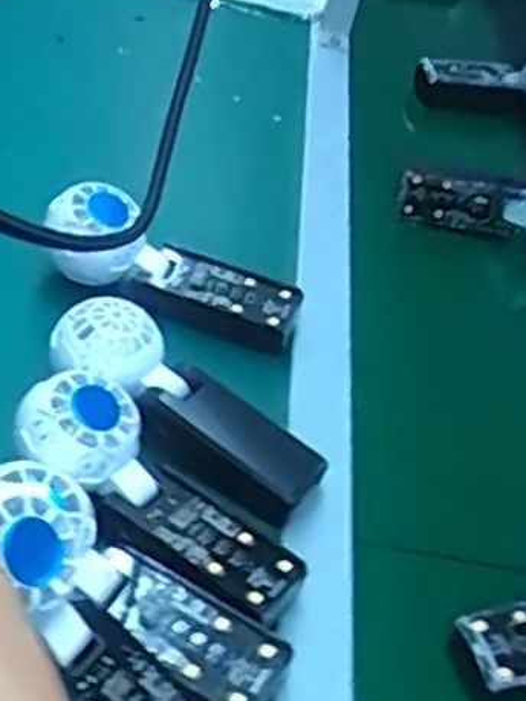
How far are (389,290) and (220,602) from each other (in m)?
0.467

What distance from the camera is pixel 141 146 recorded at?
86.9 cm

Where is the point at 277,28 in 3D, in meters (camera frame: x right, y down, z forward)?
(0.017, -0.356, 1.061)

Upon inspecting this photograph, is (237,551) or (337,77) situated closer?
(237,551)

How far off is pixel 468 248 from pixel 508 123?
0.215 metres

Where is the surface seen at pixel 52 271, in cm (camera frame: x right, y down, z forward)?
(-13.8, -5.1, 62.5)

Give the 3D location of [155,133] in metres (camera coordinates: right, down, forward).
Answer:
(-0.098, -0.196, 0.867)

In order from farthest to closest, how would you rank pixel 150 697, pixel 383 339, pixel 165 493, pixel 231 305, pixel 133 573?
pixel 383 339, pixel 231 305, pixel 165 493, pixel 133 573, pixel 150 697

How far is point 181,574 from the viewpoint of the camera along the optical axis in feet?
1.494

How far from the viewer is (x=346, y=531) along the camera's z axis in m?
0.536

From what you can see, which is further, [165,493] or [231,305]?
[231,305]

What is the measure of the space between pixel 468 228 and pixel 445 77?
28.5 centimetres

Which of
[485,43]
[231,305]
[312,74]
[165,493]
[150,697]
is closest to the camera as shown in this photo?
[150,697]

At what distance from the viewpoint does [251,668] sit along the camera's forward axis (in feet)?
1.408

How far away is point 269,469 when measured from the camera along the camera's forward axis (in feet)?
1.675

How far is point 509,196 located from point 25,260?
1.289 ft

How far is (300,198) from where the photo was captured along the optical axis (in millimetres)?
773

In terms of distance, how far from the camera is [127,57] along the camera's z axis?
2.958ft

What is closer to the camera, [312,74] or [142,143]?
[142,143]

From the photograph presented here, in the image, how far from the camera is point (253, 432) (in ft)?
1.744

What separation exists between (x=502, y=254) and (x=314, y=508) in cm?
35.1

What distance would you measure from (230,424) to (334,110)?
0.479 metres

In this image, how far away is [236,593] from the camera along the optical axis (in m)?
0.454
